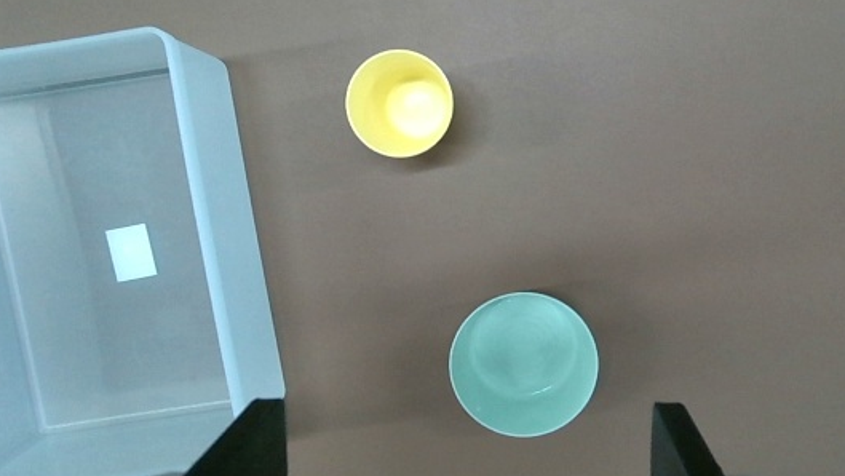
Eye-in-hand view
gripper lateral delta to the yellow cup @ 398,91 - Left 9 cm.
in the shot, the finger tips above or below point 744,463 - Above.
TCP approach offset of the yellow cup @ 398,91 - 37 cm.
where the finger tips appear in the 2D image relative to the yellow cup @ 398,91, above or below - Below.
